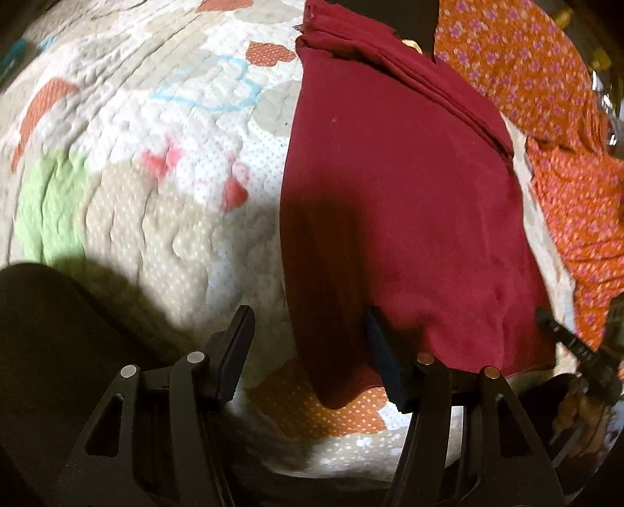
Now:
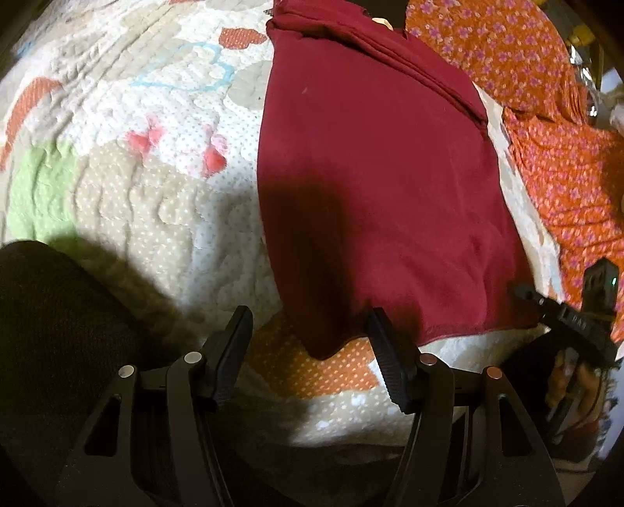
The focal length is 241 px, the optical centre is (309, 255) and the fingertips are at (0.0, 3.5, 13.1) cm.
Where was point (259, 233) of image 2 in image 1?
[279, 277]
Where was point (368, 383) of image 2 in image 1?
[375, 427]
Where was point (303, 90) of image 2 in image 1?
[332, 118]
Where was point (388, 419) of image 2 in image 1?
[391, 459]
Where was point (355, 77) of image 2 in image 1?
[385, 103]
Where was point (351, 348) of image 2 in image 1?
[362, 396]
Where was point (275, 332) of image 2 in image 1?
[287, 377]
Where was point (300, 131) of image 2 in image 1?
[327, 164]
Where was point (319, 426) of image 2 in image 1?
[322, 462]
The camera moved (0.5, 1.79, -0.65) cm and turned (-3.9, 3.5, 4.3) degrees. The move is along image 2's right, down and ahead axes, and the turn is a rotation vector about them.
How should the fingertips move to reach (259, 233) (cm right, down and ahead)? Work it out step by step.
In image 1: (279, 277)
Lens distortion: small
With the camera's turn undone = (279, 277) rotated by (3.9, -3.5, -4.3) degrees = (265, 263)
Disparity in y = 263 - 233 = 30 px
Pixels from centre = 263 - 255 = 8 px
Depth = (focal length * move down - pixels from centre * move ahead) / disparity = (241 * 1.79 - 8 * (-0.65)) / 30 = (431.39 - (-5.2)) / 30 = 436.59 / 30 = 14.6 cm
Right of the camera = (x - centre x) * depth / focal length = (259 - 309) * 14.6 / 241 = -3.0 cm
Down from the camera = (y - centre y) * depth / focal length = (233 - 255) * 14.6 / 241 = -1.3 cm
From the fingertips = (right, down, depth) - fingertips = (-3.0, -1.3, 14.6) - (0.0, 3.5, 13.1) = (-3.0, -4.8, 1.5) cm
Between the fingers? no
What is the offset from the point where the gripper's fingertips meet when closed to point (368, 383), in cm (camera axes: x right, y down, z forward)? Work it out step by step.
In image 1: (375, 427)
Lens distortion: too large to triangulate
Depth ≈ 15.9 cm
Right of the camera ≈ 4.5 cm
Down from the camera ≈ 9.6 cm
From the fingertips = (right, down, depth) - fingertips = (4.5, 9.6, 15.9) - (0.0, 3.5, 13.1) = (4.5, 6.1, 2.8) cm
Between the fingers? no
